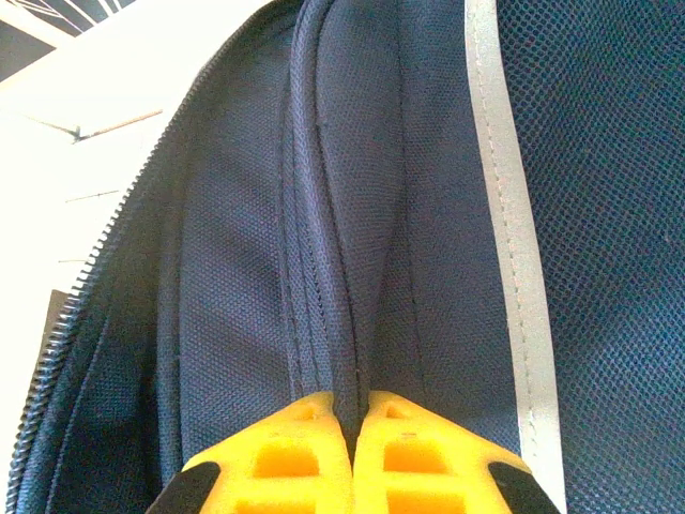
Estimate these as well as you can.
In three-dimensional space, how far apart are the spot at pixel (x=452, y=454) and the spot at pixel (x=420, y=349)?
4.7 cm
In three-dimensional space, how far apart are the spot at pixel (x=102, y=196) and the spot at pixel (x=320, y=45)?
63.5 cm
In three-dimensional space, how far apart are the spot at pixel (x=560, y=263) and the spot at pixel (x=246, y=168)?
8.8 cm
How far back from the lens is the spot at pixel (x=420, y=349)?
11.1 cm
